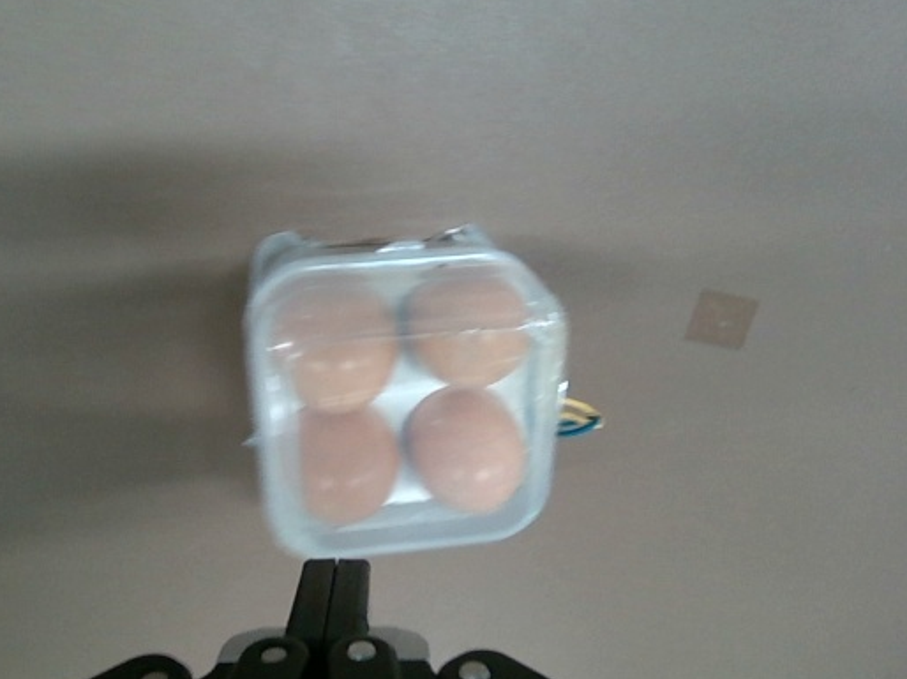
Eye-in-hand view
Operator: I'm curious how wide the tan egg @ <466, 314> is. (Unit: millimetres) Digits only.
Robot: 37
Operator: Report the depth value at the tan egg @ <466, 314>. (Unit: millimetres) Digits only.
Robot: 218
